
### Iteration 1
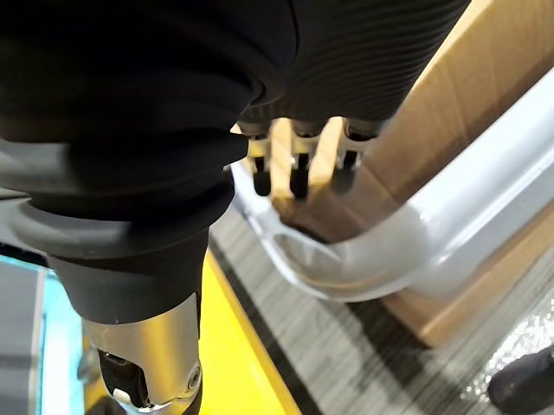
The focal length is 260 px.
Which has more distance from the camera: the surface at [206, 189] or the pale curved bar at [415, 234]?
The pale curved bar at [415, 234]
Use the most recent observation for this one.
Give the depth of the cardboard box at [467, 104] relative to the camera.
6.4 inches

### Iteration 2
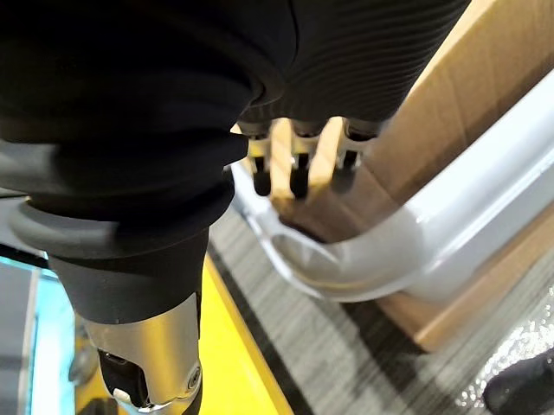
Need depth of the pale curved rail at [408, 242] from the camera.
4.5 inches
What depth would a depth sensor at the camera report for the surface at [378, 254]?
4.6 inches
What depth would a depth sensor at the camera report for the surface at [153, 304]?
2.9 inches

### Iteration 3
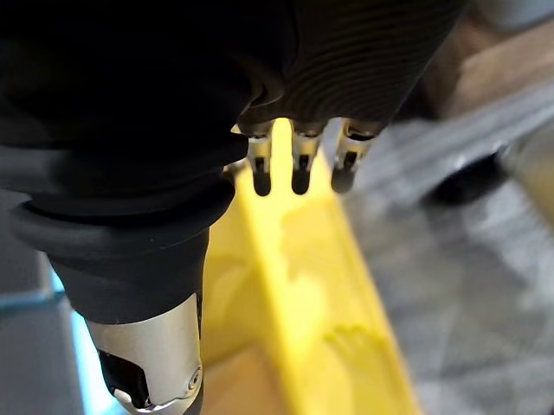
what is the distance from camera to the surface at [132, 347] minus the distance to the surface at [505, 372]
-14.9 inches
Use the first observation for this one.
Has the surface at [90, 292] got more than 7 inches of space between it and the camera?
No

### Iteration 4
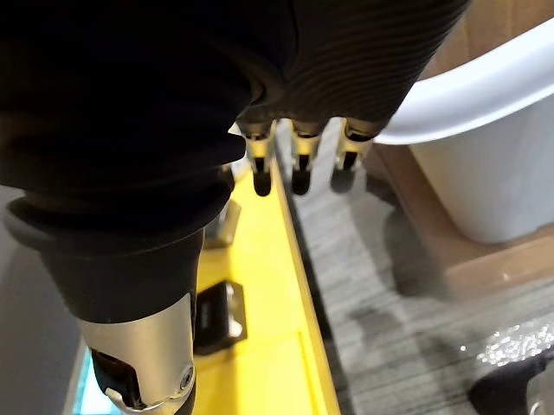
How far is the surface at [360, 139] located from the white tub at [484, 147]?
6.1 inches
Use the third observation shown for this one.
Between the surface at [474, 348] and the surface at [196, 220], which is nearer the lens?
The surface at [196, 220]
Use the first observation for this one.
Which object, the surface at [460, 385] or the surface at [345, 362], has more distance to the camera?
The surface at [345, 362]
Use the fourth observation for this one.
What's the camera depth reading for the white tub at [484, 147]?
7.8 inches
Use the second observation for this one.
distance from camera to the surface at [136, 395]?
3.3 inches
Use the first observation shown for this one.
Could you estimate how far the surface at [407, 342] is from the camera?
20.0 inches
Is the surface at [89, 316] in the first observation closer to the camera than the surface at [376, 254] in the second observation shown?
Yes
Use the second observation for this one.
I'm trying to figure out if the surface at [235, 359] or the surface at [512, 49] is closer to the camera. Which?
The surface at [512, 49]
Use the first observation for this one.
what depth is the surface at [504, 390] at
15.9 inches
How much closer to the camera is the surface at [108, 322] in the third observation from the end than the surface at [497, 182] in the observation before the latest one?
16.0 inches
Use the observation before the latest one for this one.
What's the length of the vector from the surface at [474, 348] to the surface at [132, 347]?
23.8 inches
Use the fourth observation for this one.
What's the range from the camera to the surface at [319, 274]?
26.7 inches
